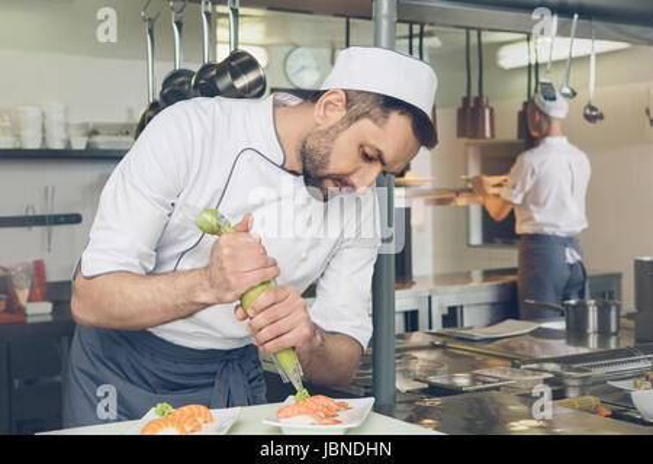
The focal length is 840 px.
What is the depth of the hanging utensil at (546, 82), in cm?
325.4
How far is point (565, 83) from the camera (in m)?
3.330
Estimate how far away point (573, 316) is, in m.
2.811
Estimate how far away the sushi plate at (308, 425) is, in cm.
113.9
